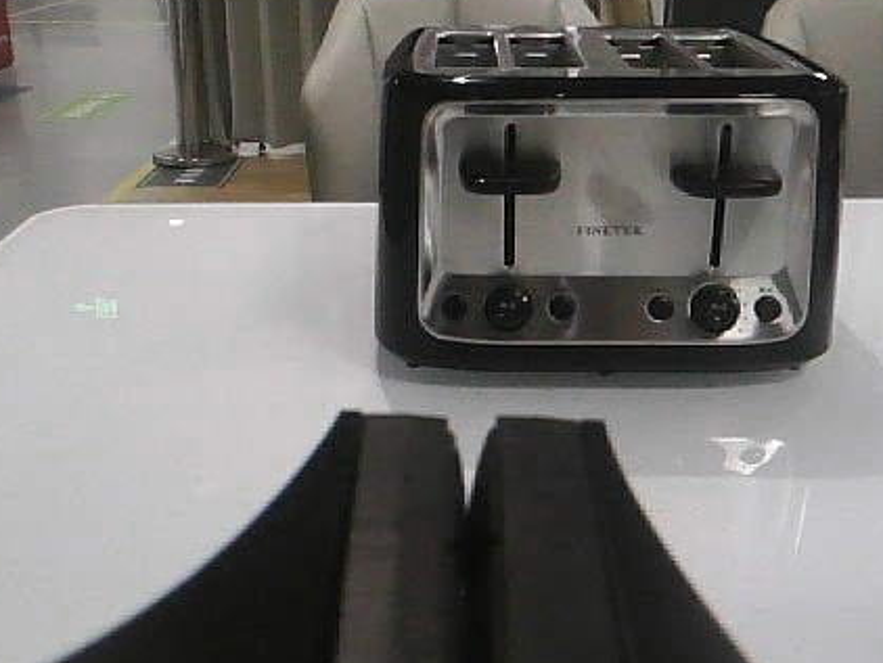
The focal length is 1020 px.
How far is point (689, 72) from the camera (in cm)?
56.3
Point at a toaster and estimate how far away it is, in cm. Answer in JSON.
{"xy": [607, 199], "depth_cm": 56.1}
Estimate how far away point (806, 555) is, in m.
0.437
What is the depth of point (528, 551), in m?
0.090
